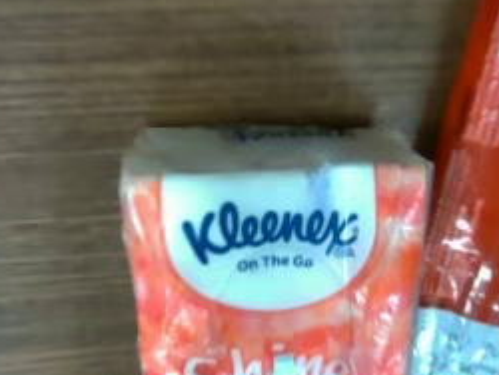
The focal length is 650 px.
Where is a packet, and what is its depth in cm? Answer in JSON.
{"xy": [274, 210], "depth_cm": 10.4}
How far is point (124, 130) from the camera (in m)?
0.124
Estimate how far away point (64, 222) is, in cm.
13.0
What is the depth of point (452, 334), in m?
0.143
